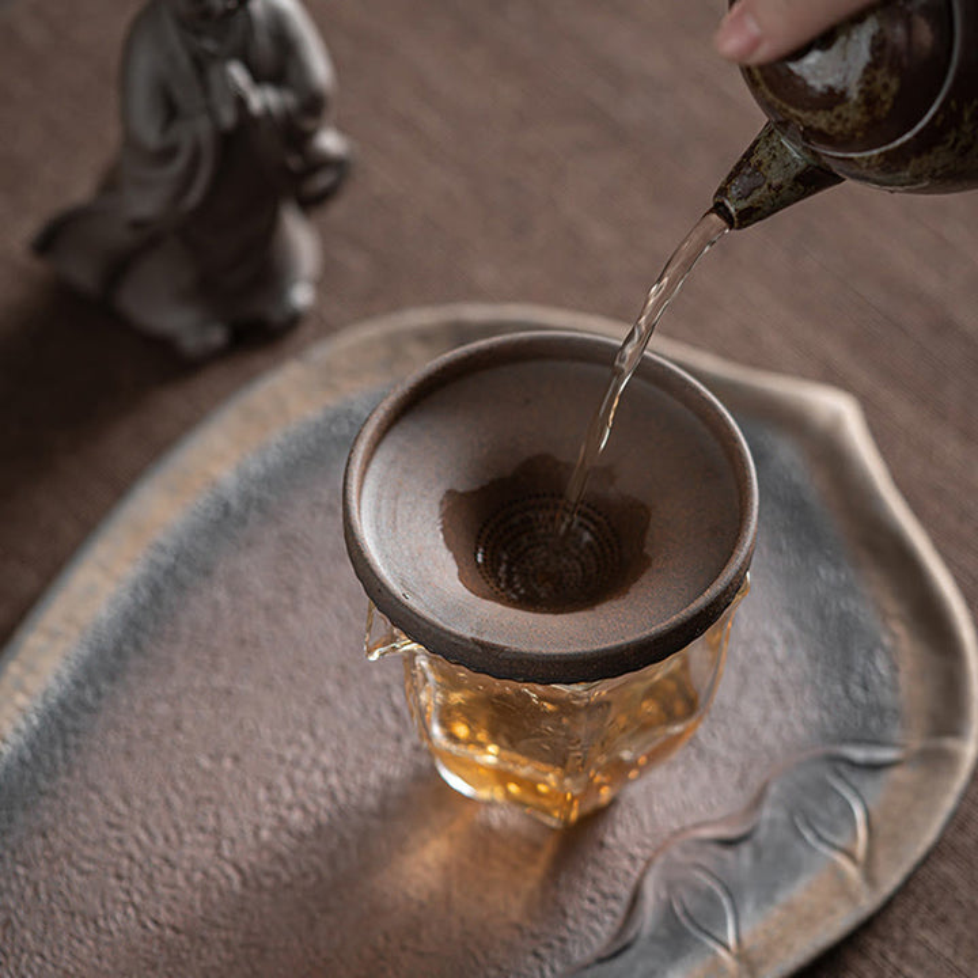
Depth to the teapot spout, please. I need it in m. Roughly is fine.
roughly 0.40 meters
